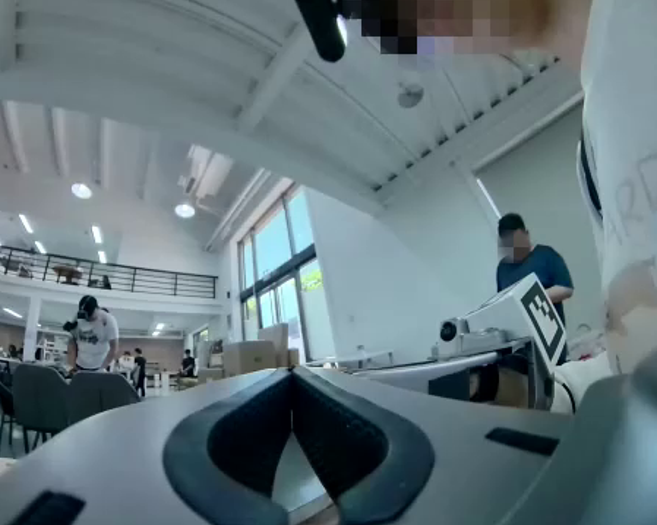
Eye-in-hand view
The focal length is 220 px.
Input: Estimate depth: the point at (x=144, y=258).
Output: 15.9 feet
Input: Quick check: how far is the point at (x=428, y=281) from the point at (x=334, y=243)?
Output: 5.2 feet
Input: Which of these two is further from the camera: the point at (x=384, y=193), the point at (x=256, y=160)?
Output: The point at (x=384, y=193)
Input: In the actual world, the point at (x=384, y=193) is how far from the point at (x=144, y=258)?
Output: 20.4 feet
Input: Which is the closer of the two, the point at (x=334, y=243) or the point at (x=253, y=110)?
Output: The point at (x=253, y=110)
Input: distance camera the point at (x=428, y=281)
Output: 8.5 feet
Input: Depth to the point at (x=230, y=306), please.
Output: 19.4 feet
